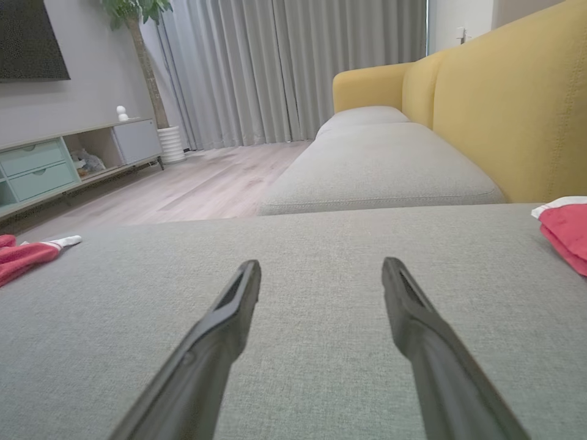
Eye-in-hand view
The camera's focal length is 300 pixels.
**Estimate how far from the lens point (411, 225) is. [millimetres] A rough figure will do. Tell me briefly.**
385 mm.

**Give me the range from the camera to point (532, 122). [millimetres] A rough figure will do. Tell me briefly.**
Estimated at 551 mm.

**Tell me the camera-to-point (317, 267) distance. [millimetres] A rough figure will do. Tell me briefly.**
317 mm.

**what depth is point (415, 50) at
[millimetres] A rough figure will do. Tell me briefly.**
Maybe 3222 mm.

